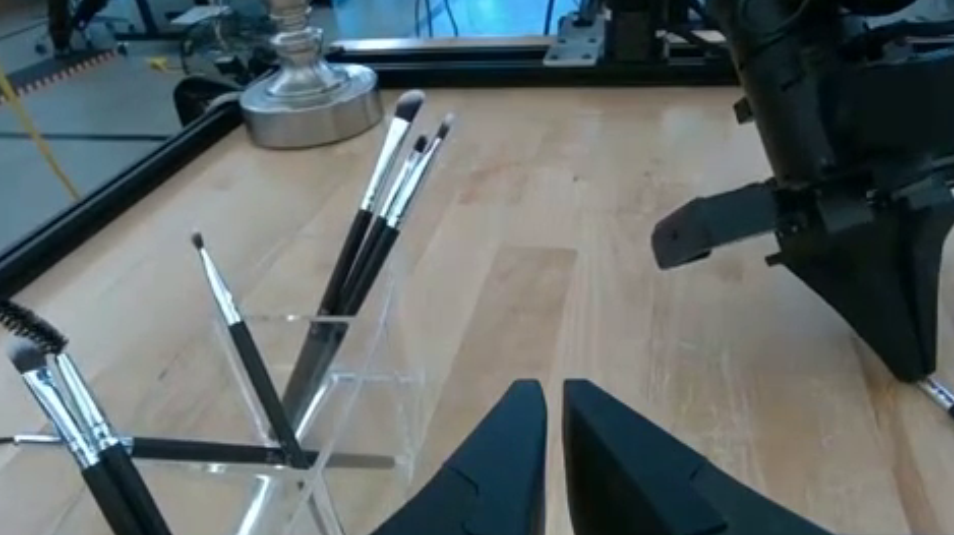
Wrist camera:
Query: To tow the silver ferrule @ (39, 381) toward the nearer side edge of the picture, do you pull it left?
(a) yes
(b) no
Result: a
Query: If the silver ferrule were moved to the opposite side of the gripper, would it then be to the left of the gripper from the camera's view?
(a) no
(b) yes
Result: a
